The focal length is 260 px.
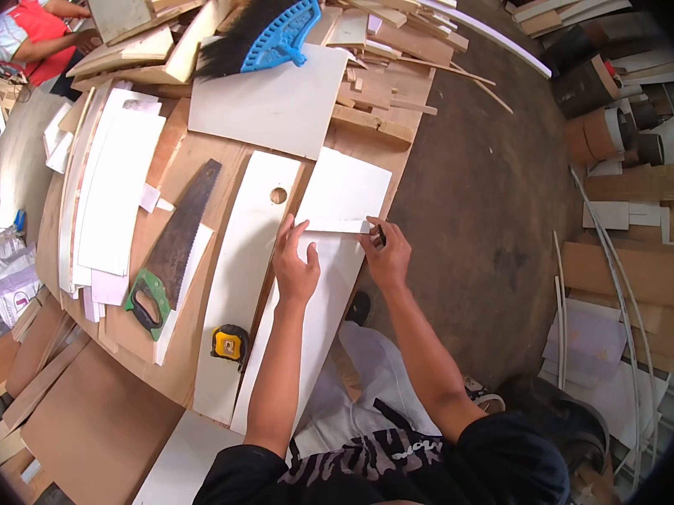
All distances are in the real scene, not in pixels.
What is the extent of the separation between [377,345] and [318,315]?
359mm

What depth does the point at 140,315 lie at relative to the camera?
1.519 feet

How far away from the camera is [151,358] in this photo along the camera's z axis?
0.52 meters

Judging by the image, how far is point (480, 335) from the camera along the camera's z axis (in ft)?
4.34

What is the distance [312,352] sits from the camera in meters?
0.53

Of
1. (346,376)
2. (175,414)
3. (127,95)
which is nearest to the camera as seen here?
(127,95)

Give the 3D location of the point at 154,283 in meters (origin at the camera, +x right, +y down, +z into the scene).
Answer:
(-0.412, 0.076, 0.479)

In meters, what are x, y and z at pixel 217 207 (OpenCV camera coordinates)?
(-0.275, -0.102, 0.547)

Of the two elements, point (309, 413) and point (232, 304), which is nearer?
point (232, 304)

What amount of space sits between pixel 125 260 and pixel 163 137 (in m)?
0.33

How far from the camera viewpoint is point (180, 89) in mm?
470

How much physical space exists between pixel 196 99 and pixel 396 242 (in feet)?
1.86

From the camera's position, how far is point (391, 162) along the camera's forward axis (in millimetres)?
557

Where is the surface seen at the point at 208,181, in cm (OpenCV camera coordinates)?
(-29.4, -16.1, 52.4)

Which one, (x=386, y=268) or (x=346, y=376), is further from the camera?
(x=346, y=376)

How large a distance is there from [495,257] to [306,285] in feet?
4.36

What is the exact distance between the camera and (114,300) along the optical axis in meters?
0.47

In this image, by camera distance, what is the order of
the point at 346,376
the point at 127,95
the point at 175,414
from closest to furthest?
the point at 127,95, the point at 175,414, the point at 346,376

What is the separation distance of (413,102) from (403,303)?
488mm

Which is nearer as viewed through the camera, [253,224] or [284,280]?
[284,280]

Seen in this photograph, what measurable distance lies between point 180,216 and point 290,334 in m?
0.36

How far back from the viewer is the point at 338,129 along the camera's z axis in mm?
538

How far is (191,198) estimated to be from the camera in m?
0.51
